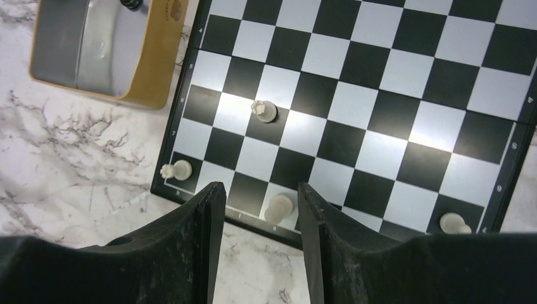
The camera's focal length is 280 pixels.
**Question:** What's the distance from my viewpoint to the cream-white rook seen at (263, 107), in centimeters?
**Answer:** 22.5

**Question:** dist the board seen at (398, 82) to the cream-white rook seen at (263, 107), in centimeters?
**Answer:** 10.6

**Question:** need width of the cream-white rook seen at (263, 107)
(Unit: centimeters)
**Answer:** 2.1

